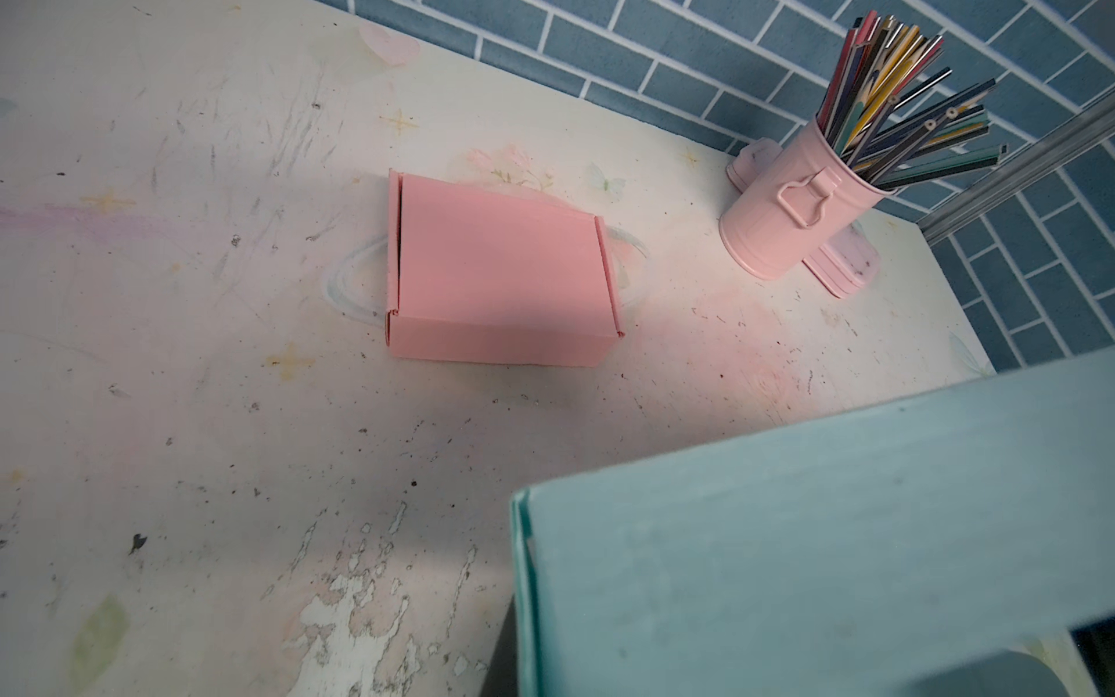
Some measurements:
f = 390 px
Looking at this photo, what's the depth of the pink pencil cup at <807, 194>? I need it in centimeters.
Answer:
Its depth is about 34.7 cm.
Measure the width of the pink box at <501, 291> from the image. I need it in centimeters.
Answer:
Somewhere near 15.2 cm.
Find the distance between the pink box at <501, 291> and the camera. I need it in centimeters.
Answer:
The pink box at <501, 291> sits about 24.6 cm away.
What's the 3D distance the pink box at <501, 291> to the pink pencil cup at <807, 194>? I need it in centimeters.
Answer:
approx 29.9 cm
